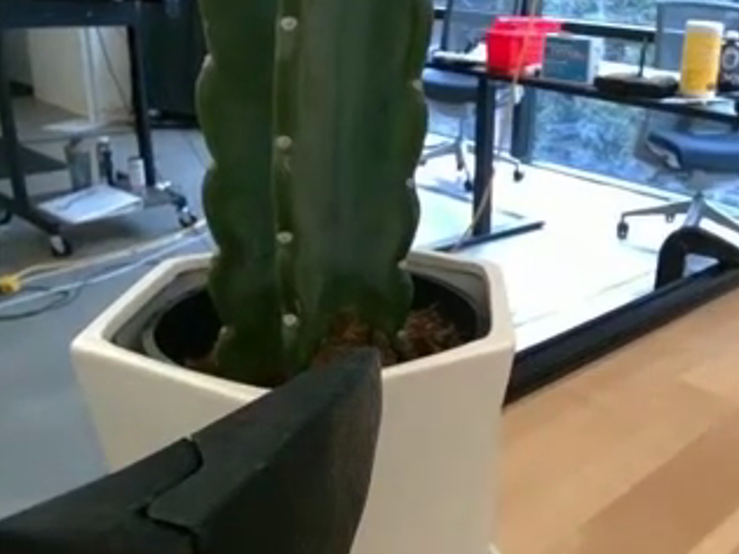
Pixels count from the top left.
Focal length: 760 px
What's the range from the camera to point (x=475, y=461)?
It's 248mm away.
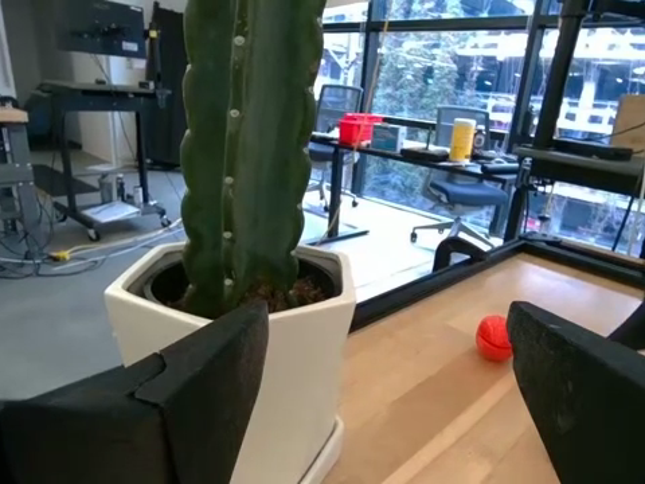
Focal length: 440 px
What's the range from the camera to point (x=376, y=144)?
It's 2269mm away.
